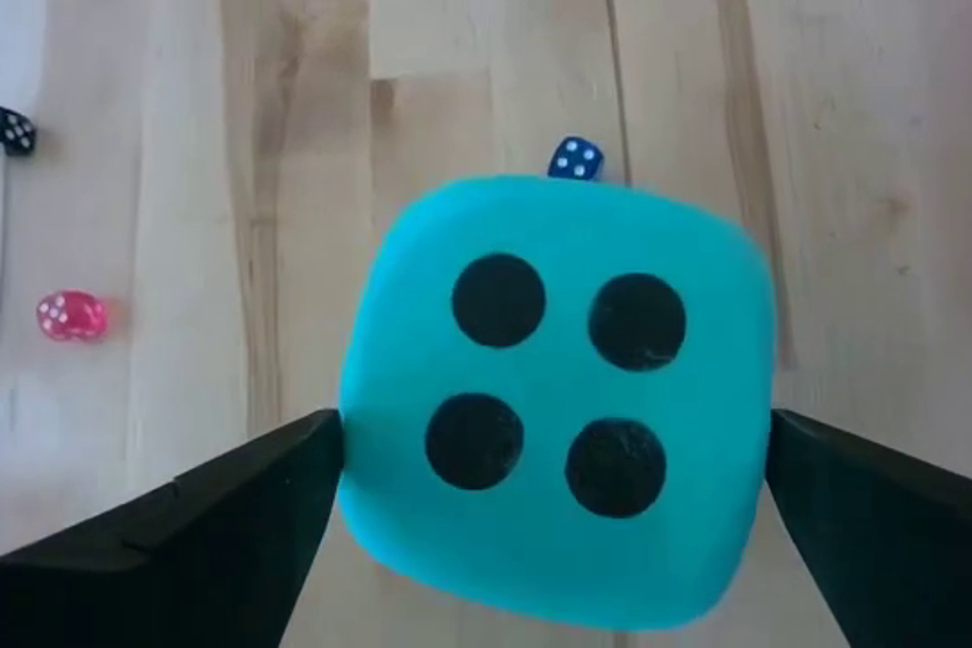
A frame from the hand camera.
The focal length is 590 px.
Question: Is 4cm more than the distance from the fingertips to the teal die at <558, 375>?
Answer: yes

